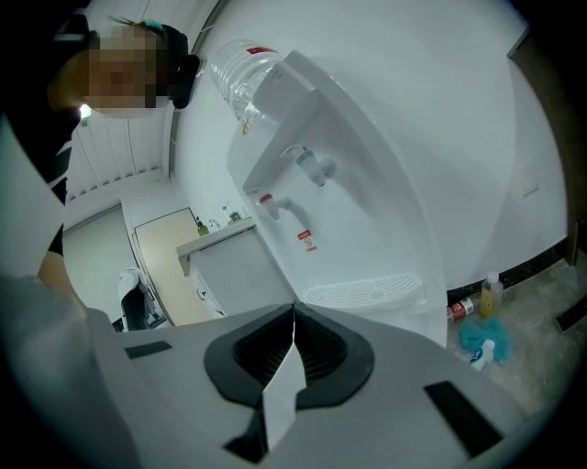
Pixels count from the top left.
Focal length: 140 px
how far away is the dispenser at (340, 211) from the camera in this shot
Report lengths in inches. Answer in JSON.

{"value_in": 8.2}

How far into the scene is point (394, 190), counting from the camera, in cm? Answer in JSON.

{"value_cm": 14.1}

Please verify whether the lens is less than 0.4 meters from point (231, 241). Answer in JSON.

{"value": false}

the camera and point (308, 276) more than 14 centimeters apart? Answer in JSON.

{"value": true}

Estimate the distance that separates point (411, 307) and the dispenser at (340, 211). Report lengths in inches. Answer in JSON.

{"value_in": 7.1}

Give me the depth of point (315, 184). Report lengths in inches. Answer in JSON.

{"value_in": 8.6}

